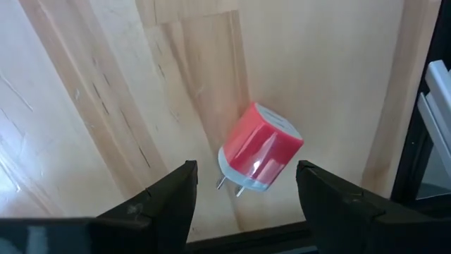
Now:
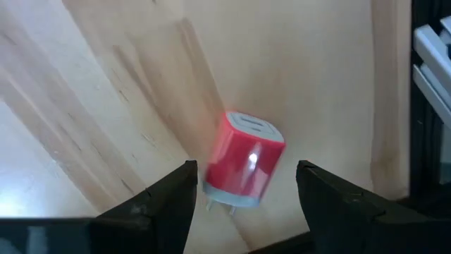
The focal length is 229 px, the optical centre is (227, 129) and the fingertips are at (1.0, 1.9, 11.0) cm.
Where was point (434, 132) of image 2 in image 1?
[422, 154]
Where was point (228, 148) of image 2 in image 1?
[254, 136]
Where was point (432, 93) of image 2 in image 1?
[431, 120]
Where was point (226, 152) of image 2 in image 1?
[251, 138]
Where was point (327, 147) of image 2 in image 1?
[330, 151]
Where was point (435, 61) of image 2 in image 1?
[441, 94]
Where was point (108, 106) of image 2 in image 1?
[145, 77]
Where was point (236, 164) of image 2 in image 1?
[257, 150]
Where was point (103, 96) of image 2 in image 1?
[142, 66]
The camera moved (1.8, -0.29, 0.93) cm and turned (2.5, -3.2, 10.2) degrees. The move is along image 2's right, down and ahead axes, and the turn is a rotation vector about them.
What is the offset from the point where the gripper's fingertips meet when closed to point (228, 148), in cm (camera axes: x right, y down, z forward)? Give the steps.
Match in image 1: (254, 136)
Lens distortion: small
With the camera's turn undone = (254, 136) rotated by (-2.5, 3.2, -10.2) degrees = (269, 140)
Parallax in x = 269 - 228 = 41 px
Pixels from centre = 269 - 227 = 42 px
Depth = (focal length · move right - pixels from centre · move ahead) / parallax = (229 · 1.8 - 42 · 0.93) / 41 = (412.2 - 39.06) / 41 = 373.14 / 41 = 9.1 cm
Right of the camera = (x - centre x) · depth / focal length = (228 - 227) · 9.1 / 229 = 0.0 cm
Down from the camera = (y - centre y) · depth / focal length = (148 - 129) · 9.1 / 229 = 0.8 cm
From the fingertips = (right, down, depth) - fingertips = (0.0, 0.8, 9.1) - (1.0, 1.9, 11.0) = (-1.0, -1.1, -1.9) cm
Would the fingertips close on that exact spot? maybe
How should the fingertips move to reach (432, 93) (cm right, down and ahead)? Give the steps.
Match in image 1: (431, 120)
Lens distortion: small
With the camera's turn undone = (431, 120) rotated by (-2.5, 3.2, -10.2) degrees = (450, 91)
Parallax in x = 450 - 432 = 18 px
Pixels from centre = 450 - 227 = 223 px
Depth = (focal length · move right - pixels from centre · move ahead) / parallax = (229 · 1.8 - 223 · 0.93) / 18 = (412.2 - 207.39) / 18 = 204.81 / 18 = 11.4 cm
Right of the camera = (x - centre x) · depth / focal length = (432 - 227) · 11.4 / 229 = 10.2 cm
Down from the camera = (y - centre y) · depth / focal length = (93 - 129) · 11.4 / 229 = -1.8 cm
From the fingertips = (right, down, depth) - fingertips = (10.2, -1.8, 11.4) - (1.0, 1.9, 11.0) = (9.2, -3.7, 0.4) cm
Would the fingertips close on that exact spot? no
